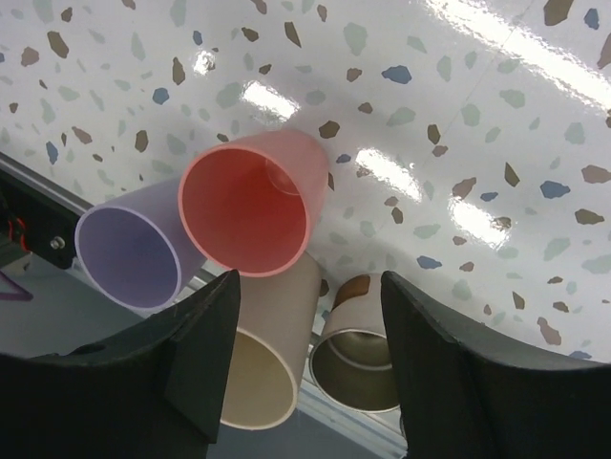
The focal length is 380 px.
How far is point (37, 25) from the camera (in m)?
0.301
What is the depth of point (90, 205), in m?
0.371
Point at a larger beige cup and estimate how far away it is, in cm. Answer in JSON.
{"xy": [279, 303], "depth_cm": 24.7}
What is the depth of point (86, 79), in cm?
31.2
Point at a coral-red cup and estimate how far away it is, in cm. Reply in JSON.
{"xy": [251, 193], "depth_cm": 27.6}
